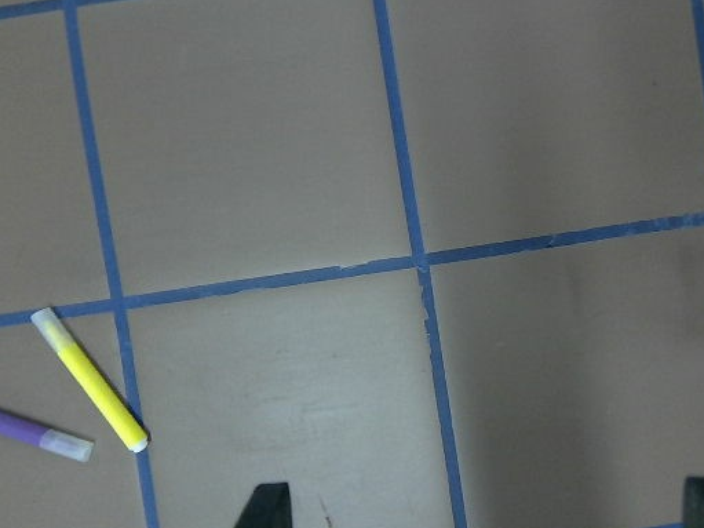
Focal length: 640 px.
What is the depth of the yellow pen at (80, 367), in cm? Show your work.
Physical size ≈ 13.9 cm
Endpoints: (38, 312), (143, 448)
Size in pixels = √((143 − 38)² + (448 − 312)²) = 172 px
Depth = focal length × physical size ÷ size in pixels = 640 × 13.9 ÷ 172 = 51.7 cm
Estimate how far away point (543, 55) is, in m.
0.492
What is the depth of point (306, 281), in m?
0.502
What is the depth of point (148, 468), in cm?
51.1
